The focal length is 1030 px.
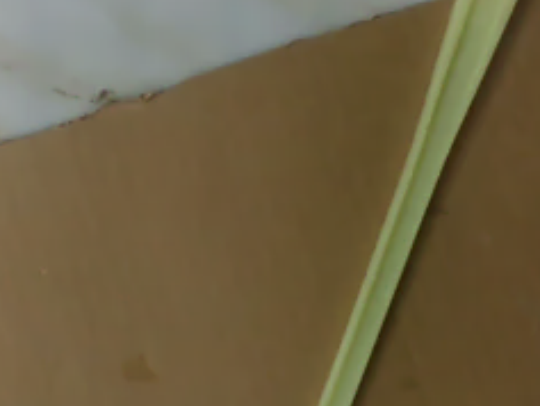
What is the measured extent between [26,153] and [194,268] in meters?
0.083

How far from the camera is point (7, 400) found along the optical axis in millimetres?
408

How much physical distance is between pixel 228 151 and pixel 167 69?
0.042 m

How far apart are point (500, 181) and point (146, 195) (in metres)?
0.144

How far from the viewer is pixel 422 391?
43.0 cm

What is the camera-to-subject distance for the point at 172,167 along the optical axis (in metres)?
0.416

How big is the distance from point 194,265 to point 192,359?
0.038 metres

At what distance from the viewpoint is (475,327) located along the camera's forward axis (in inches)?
17.04

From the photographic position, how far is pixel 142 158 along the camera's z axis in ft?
1.360

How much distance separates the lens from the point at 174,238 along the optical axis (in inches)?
16.38

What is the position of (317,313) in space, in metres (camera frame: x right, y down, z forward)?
(0.019, 0.045, 0.424)

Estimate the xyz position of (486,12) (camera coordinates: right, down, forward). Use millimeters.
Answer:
(86, -77, 426)

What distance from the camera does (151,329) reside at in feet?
1.361

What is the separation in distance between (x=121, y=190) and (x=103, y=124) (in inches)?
1.10

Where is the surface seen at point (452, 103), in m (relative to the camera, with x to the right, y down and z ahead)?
(0.073, -0.040, 0.426)

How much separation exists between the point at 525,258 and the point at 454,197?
3.8 centimetres

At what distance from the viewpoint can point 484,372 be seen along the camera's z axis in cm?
43.4

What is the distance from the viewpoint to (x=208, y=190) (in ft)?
1.371
